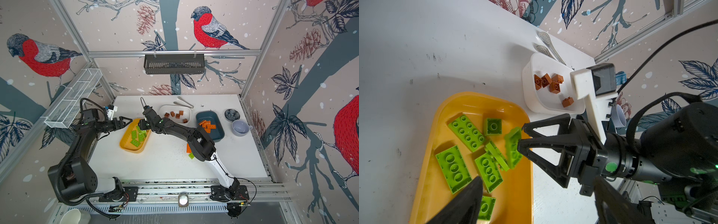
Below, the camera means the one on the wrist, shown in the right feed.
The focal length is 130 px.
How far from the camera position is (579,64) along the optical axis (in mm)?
694

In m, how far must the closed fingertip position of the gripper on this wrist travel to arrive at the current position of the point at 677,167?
0.148

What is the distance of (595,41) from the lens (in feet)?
2.408

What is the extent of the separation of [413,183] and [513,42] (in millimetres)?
382

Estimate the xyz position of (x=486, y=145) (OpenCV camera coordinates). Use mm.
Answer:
(-96, 63, 239)

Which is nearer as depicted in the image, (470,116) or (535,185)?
(470,116)

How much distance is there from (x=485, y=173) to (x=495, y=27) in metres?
0.362

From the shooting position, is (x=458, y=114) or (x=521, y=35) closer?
(x=458, y=114)

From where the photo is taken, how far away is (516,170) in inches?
10.50

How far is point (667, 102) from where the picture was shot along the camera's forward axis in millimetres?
654

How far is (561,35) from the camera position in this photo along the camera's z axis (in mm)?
622

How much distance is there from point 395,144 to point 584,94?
26.6 centimetres

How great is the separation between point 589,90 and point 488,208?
0.816 ft

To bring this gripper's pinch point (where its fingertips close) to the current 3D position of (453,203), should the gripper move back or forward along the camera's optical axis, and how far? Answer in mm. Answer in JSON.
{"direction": "back", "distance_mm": 27}

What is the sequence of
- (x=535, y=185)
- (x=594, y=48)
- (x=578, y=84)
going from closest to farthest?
(x=578, y=84), (x=535, y=185), (x=594, y=48)

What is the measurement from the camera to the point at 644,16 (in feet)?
2.073

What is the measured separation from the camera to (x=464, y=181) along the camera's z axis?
0.211 metres

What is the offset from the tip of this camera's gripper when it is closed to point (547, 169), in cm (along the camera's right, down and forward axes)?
(1.3, 2.3, 7.2)

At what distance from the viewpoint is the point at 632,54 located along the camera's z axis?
0.765 meters

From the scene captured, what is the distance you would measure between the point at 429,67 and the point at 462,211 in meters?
0.262

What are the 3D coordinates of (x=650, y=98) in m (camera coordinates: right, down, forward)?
(0.632, -0.056, 0.707)

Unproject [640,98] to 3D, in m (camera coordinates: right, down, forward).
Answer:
(0.606, -0.058, 0.742)

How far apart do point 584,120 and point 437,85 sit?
0.268 metres

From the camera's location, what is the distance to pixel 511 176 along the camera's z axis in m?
0.272

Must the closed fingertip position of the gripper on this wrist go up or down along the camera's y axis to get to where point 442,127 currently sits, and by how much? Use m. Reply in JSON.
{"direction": "up", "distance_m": 0.021}

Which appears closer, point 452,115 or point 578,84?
point 578,84

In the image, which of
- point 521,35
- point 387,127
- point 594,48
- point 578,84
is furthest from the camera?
point 594,48
